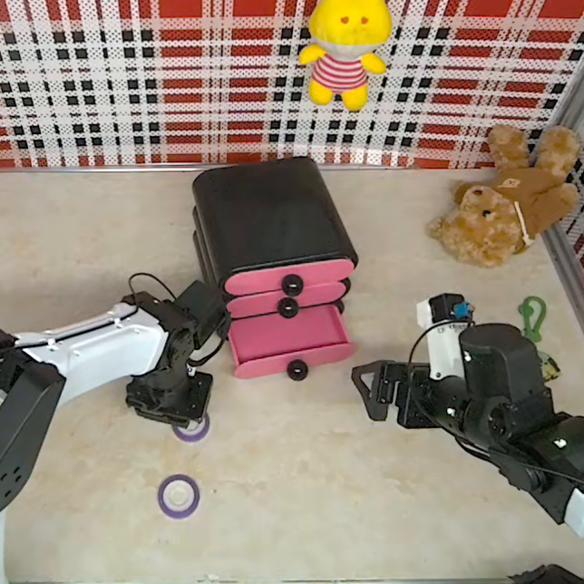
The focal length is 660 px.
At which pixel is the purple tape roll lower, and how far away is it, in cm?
(179, 494), 86.6 cm
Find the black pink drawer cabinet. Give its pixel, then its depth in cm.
(277, 248), 92.4 cm
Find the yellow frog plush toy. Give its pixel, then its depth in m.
(348, 27), 0.937 m
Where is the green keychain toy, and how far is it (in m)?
(533, 308), 1.046 m
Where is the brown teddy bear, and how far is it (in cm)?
(485, 223), 104.4 cm
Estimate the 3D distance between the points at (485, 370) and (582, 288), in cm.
64.5
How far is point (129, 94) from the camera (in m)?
1.177
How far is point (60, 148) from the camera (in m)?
1.268
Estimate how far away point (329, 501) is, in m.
0.870
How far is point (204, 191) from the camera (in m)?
1.002
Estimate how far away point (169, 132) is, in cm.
124.6
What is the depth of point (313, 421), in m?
0.936
